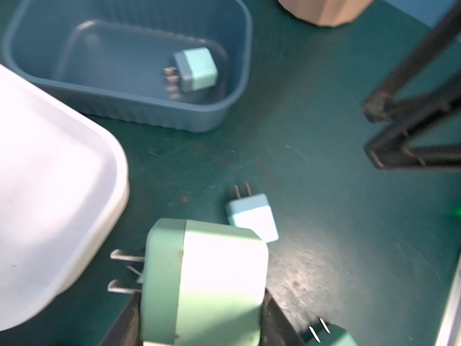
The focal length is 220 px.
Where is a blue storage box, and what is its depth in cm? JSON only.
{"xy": [101, 24], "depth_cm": 29.7}
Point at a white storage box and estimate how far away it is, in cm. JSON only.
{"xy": [11, 173], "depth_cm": 23.1}
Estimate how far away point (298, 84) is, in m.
0.295
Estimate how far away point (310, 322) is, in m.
0.213
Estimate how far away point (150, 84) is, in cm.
27.6
